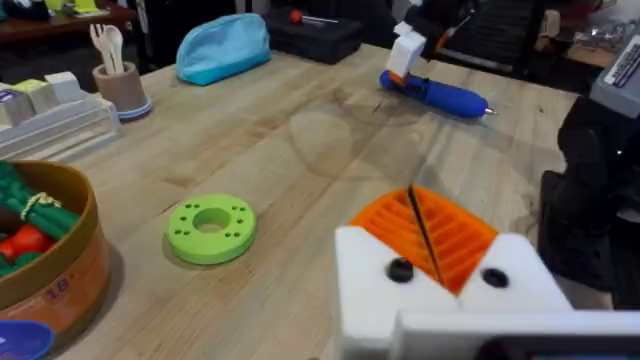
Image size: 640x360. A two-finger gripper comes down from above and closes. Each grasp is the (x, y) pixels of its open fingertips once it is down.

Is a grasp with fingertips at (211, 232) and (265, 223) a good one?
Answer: Yes

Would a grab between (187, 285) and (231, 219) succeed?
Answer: No

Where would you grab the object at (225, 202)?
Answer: [[163, 253], [257, 246]]

